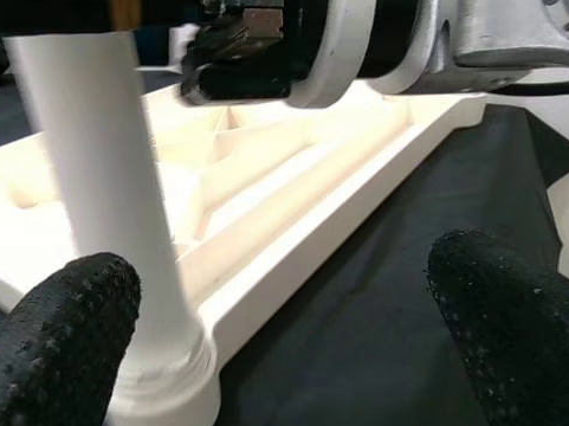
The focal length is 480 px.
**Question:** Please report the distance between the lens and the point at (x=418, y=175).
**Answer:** 445 mm

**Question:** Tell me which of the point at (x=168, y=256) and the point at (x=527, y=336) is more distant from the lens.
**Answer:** The point at (x=168, y=256)

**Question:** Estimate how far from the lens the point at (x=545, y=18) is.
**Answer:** 145 mm

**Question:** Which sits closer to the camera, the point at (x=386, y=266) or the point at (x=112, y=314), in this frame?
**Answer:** The point at (x=112, y=314)

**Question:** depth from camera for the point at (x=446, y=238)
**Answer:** 99 mm

